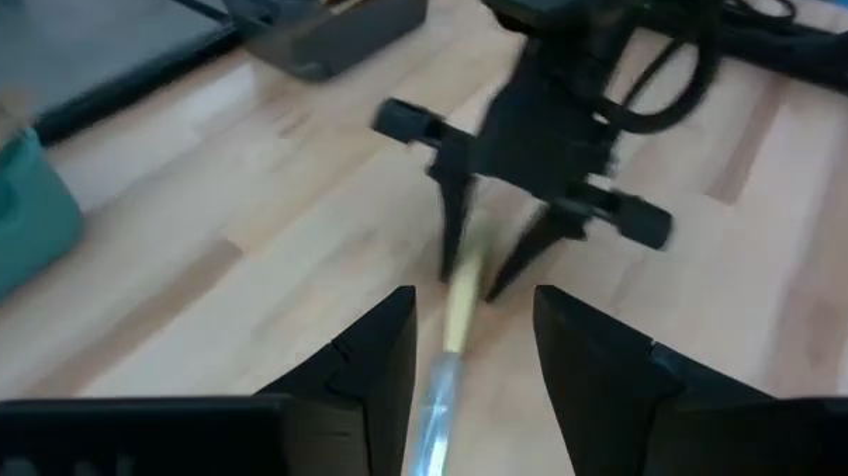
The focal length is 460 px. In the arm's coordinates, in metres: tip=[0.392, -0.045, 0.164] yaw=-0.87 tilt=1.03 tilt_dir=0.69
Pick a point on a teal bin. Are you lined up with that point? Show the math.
Teal bin: pixel (31, 221)
Where the gripper would land if lowered straight down: (449, 462)
Error right in the image ≈ -0.262 m
Error up in the image ≈ 0.128 m
Image right, in the arm's axes = (cos(yaw), sin(yaw)) = (cos(-0.87), sin(-0.87)) = (0.645, -0.764)
Image up, in the arm's axes = (-sin(yaw), cos(yaw)) = (0.764, 0.645)
Move = error right × image right + error up × image up = -0.262 × (0.645, -0.764) + 0.128 × (0.764, 0.645) = (-0.071, 0.283) m
New position = tip + move = (0.392, -0.045) + (-0.071, 0.283) = (0.321, 0.238) m
Length of the move = √((-0.071)² + 0.283²) = 0.292 m
Lined up (within 0.02 m)? 0.292 ≥ 0.02, so no
